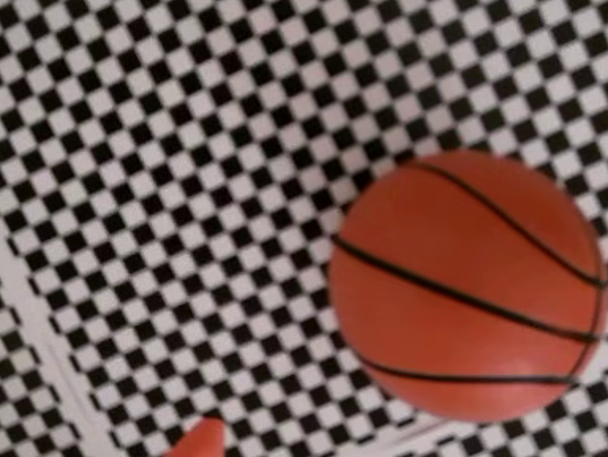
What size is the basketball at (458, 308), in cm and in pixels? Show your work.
Actual size ≈ 5.8 cm
Edge pixels: (411, 403), (529, 167)
Size in pixels = √((529 - 411)² + (403 - 167)²) = 264 px
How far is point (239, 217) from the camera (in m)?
0.170
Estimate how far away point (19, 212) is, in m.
0.171
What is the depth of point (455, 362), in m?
0.108
